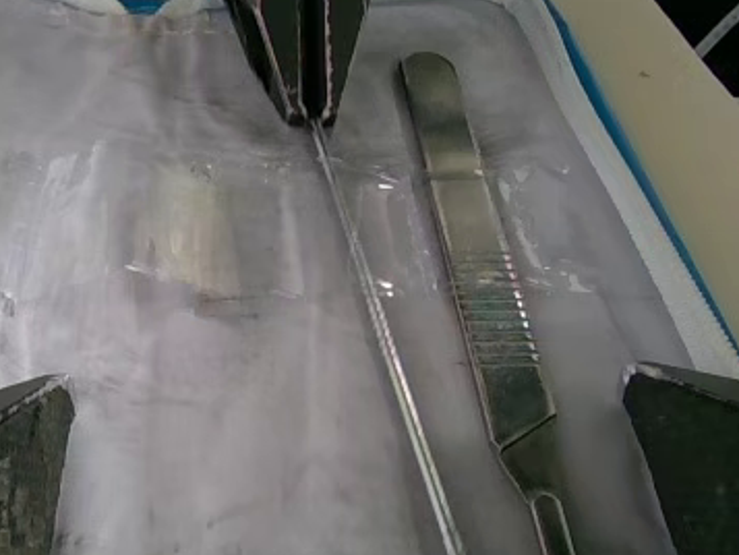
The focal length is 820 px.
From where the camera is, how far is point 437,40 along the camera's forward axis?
162 millimetres

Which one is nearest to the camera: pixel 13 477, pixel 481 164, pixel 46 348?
pixel 13 477

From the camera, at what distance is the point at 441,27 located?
16.5cm

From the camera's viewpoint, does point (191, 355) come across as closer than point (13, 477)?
No

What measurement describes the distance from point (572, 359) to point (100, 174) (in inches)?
3.03

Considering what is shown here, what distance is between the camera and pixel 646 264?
12.2 cm

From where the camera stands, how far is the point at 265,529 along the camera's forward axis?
0.286ft

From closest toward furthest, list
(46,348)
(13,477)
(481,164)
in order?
(13,477), (46,348), (481,164)

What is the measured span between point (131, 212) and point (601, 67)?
99 mm

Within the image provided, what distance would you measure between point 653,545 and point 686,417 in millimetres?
15

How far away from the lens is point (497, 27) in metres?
0.167

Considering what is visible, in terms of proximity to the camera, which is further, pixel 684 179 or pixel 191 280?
pixel 684 179

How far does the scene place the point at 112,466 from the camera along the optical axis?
0.298 ft

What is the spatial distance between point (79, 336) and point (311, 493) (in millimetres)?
38

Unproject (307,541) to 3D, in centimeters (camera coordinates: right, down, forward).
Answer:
(-0.7, 2.8, 8.7)

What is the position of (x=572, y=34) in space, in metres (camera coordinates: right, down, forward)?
(0.042, -0.050, 0.177)

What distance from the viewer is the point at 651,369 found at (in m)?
0.098

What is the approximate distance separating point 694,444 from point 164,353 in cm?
6.3

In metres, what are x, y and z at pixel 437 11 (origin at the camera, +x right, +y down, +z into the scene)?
(0.013, -0.054, 0.170)

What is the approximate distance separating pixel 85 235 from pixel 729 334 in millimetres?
93

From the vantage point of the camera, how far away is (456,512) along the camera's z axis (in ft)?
0.297

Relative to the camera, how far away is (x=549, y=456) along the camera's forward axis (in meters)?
0.097

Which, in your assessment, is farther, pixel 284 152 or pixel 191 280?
pixel 284 152
